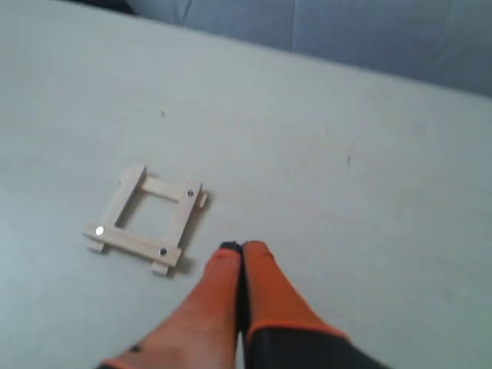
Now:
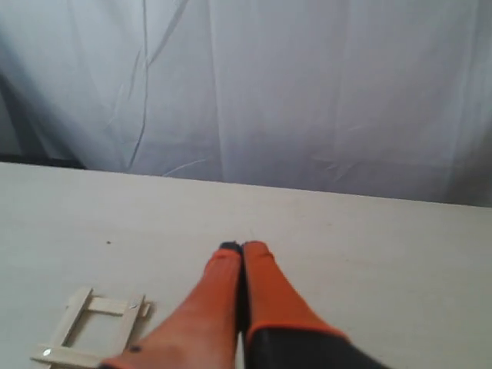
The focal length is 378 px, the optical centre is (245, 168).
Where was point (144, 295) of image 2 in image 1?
[201, 183]
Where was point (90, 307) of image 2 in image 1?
[144, 186]
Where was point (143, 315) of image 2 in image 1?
[200, 206]
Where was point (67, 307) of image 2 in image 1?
[119, 182]
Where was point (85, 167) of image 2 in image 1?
[133, 11]
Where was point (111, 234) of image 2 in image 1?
[165, 103]
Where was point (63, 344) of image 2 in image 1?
[116, 224]
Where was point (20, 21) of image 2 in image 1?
out of view
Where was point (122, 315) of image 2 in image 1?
[178, 202]
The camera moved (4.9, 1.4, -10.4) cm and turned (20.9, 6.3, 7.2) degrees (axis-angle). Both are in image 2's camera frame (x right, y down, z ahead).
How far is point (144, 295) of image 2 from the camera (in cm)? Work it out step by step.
Match in image 1: (201, 183)
Lens distortion: small
With the camera's turn undone = (201, 183) rotated by (-20.9, -6.3, -7.2) degrees = (164, 341)
Parallax in y = 341 − 295 = 46 px
Pixels from centre = 341 − 168 = 173 px
Depth = (focal length × move down − pixels from centre × move ahead) ÷ parallax = (378 × 1.4 − 173 × (-10.4)) ÷ 46 = (529.2 − (-1799.2)) ÷ 46 = 2328.4 ÷ 46 = 50.6 cm
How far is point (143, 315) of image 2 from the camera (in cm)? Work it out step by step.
Match in image 1: (200, 206)
Lens distortion: small
With the camera's turn undone = (200, 206) rotated by (-20.9, -6.3, -7.2) degrees = (164, 369)
Parallax in y = 369 − 315 = 54 px
Pixels from centre = 369 − 168 = 201 px
Depth = (focal length × move down − pixels from centre × move ahead) ÷ parallax = (378 × 1.4 − 201 × (-10.4)) ÷ 54 = (529.2 − (-2090.4)) ÷ 54 = 2619.6 ÷ 54 = 48.5 cm
